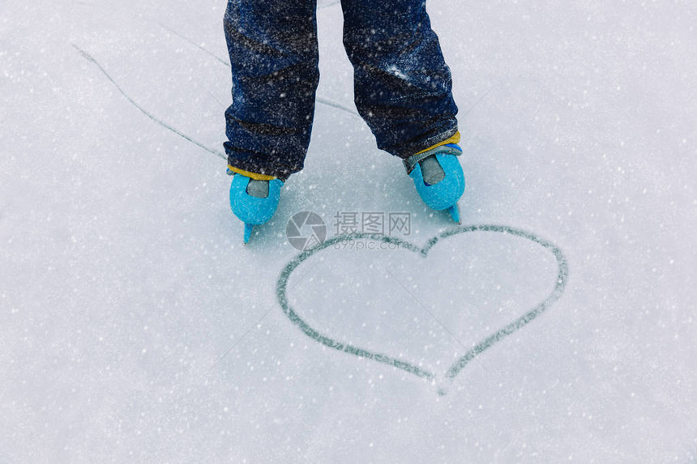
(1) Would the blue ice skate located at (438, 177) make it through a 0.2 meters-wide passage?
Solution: yes
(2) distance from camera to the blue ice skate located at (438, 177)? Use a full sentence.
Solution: Seen from the camera, the blue ice skate located at (438, 177) lies at a depth of 1.68 meters.
